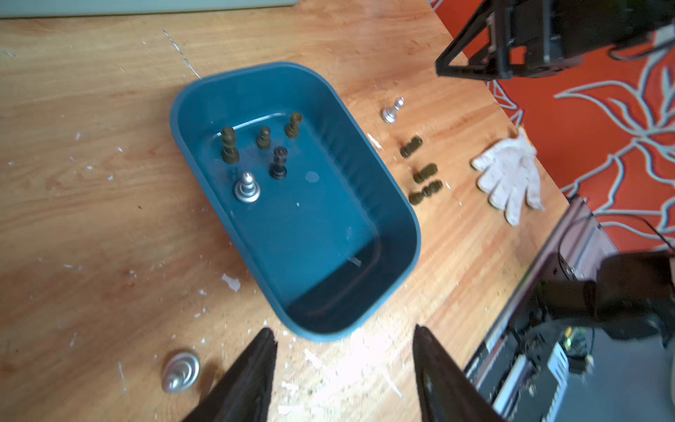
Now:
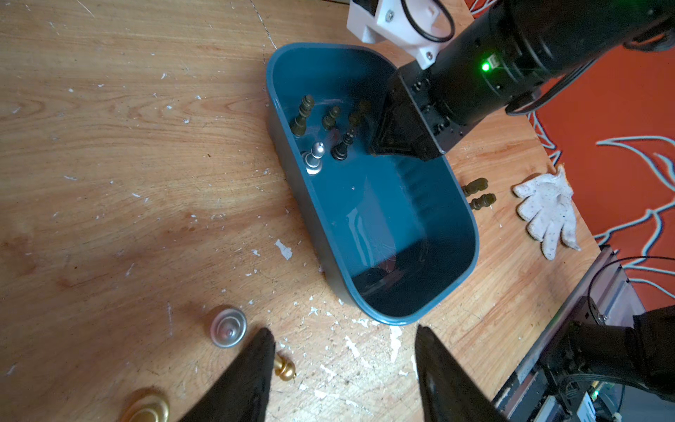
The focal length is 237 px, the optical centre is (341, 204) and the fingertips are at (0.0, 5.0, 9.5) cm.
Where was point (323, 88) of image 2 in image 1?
[252, 109]
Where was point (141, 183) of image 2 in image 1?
[71, 252]
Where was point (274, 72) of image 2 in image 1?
[180, 116]
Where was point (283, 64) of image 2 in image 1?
[190, 104]
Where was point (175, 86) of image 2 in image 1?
[92, 144]
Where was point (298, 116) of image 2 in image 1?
[224, 148]
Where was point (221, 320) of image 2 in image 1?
[172, 366]
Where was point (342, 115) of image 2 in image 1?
[276, 132]
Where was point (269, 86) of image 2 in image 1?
[175, 133]
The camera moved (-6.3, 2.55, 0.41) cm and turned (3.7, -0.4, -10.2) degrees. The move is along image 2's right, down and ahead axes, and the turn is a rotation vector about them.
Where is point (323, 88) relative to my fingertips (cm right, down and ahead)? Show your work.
Same point in image 1: (252, 109)
Lens distortion: small
Without the rotation = (252, 109) rotated by (-3.7, 0.4, 10.2) degrees = (272, 113)
Disparity in x = 272 - 323 = -51 px
Pixels from centre = 272 - 341 = -69 px
Depth = (focal length * move right - pixels from centre * move ahead) / disparity = (237 * (-6.3) - (-69) * 0.41) / (-51) = (-1493.1 - (-28.29)) / (-51) = -1464.81 / (-51) = 28.7 cm
Right of the camera ≈ -2.1 cm
Down from the camera ≈ -13.1 cm
Offset = (right, down, depth) - fingertips = (-2.1, -13.1, 28.7) - (0.0, 5.0, 9.5) = (-2.1, -18.1, 19.2) cm
Between the fingers? no
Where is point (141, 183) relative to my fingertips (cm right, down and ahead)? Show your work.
Same point in image 1: (71, 252)
Lens distortion: small
Without the rotation = (71, 252) rotated by (-3.7, 0.4, 10.2) degrees = (67, 219)
Disparity in x = 67 - 141 = -74 px
Pixels from centre = 67 - 341 = -274 px
Depth = (focal length * move right - pixels from centre * move ahead) / disparity = (237 * (-6.3) - (-274) * 0.41) / (-74) = (-1493.1 - (-112.34)) / (-74) = -1380.76 / (-74) = 18.7 cm
Right of the camera = (x - centre x) * depth / focal length = (141 - 341) * 18.7 / 237 = -15.8 cm
Down from the camera = (y - centre y) * depth / focal length = (183 - 204) * 18.7 / 237 = -1.7 cm
Offset = (right, down, depth) - fingertips = (-15.8, -1.7, 18.7) - (0.0, 5.0, 9.5) = (-15.8, -6.7, 9.2) cm
Between the fingers? no
